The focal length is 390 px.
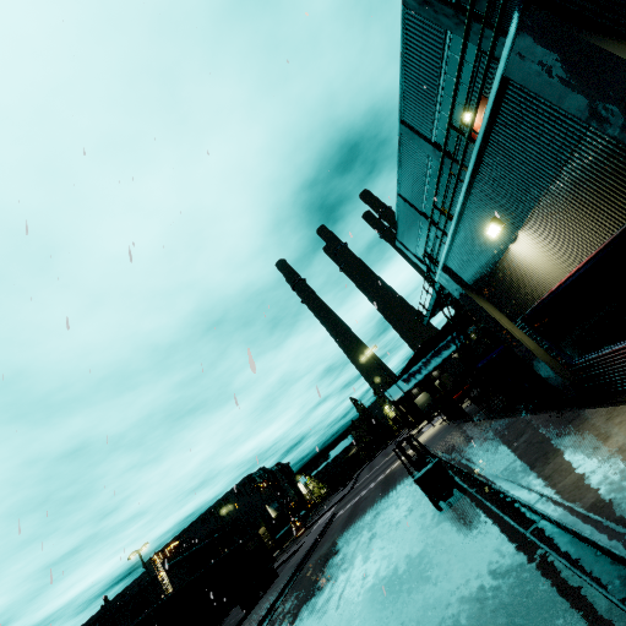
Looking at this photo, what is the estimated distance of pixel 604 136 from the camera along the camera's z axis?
5024 mm

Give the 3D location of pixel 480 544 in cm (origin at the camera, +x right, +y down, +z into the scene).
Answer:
(342, 469, 861)

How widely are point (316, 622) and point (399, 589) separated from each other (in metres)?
4.68

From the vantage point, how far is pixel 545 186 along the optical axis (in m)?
6.45

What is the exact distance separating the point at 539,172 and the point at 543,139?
657mm

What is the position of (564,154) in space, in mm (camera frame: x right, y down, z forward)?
(3633, -2320, 5707)

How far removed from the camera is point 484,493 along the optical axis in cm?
1108

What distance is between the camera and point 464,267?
11.1 metres

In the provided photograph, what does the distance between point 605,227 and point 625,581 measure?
4.58 meters

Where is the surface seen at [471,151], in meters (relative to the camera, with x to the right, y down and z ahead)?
(8.18, -8.48, 20.17)

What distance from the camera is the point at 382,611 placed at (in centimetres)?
951

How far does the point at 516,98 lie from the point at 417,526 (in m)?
13.0

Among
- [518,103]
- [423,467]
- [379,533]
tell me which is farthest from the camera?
[379,533]

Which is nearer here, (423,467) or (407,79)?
(423,467)

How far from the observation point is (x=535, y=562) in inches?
255

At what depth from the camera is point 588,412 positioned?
31.4 feet

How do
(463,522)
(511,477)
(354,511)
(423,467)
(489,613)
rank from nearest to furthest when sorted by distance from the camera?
(489,613) → (511,477) → (463,522) → (423,467) → (354,511)

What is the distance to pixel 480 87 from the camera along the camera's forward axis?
20.3 ft

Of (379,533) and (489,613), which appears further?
(379,533)

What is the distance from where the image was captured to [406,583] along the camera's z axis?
9.94 m

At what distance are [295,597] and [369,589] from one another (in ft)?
32.1

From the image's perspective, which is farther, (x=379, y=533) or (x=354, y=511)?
(x=354, y=511)

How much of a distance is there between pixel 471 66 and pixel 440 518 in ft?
57.1
